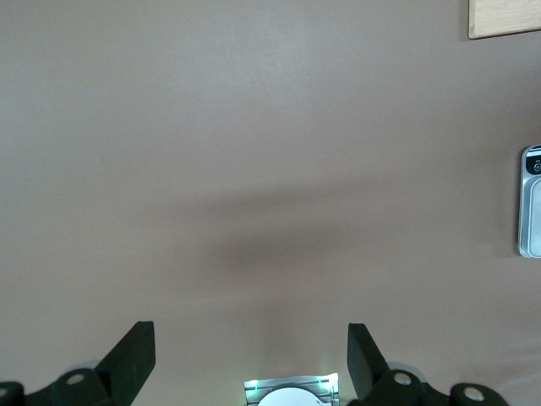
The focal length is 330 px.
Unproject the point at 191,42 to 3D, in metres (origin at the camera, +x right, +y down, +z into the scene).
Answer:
(-0.125, -0.252, 0.500)

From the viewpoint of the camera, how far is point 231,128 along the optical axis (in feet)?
1.758

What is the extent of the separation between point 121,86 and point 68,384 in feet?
1.688

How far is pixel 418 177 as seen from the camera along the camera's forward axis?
1.838 feet

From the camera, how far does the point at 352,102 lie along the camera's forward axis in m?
0.526

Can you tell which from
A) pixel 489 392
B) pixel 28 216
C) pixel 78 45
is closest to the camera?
pixel 489 392

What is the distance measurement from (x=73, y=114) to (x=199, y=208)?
0.253m

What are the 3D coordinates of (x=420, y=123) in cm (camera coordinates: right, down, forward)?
(24.2, -13.7, 53.6)

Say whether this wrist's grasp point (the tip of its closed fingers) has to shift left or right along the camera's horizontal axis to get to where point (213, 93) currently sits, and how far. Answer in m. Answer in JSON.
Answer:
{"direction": "left", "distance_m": 0.085}

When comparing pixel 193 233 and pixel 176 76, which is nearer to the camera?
pixel 176 76

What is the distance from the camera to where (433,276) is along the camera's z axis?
61.2 centimetres

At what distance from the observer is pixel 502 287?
61.9 cm

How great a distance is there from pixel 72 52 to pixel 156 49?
0.132 m

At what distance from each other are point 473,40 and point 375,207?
300mm

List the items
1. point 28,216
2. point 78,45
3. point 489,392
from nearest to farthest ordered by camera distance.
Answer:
point 489,392
point 78,45
point 28,216

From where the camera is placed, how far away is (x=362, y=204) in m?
0.573

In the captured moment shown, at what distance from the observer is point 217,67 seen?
1.673 feet

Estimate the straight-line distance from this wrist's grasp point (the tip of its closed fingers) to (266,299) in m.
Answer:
0.471

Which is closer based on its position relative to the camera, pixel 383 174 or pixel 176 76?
pixel 176 76

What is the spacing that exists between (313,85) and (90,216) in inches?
17.44

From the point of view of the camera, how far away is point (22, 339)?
2.109 ft

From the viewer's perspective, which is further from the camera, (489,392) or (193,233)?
(193,233)

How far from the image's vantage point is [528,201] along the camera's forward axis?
551 mm

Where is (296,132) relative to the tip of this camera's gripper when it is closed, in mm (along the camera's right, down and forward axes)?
(48, -184, 374)

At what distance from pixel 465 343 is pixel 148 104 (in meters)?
0.745

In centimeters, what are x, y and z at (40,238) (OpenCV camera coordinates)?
(-41.9, 5.8, 58.6)

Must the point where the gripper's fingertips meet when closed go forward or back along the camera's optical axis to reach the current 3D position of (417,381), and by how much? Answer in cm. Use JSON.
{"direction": "back", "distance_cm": 6.2}
